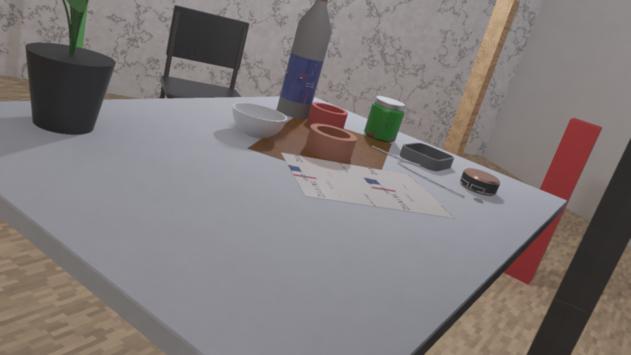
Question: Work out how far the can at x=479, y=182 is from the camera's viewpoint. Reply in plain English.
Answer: Seen from the camera, the can at x=479, y=182 lies at a depth of 119.4 cm.

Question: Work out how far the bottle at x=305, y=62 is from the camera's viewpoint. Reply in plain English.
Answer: Seen from the camera, the bottle at x=305, y=62 lies at a depth of 135.6 cm.

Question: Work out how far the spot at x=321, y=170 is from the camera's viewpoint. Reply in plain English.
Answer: Seen from the camera, the spot at x=321, y=170 lies at a depth of 106.2 cm.

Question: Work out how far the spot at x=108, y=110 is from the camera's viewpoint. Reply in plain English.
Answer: Seen from the camera, the spot at x=108, y=110 lies at a depth of 105.7 cm.

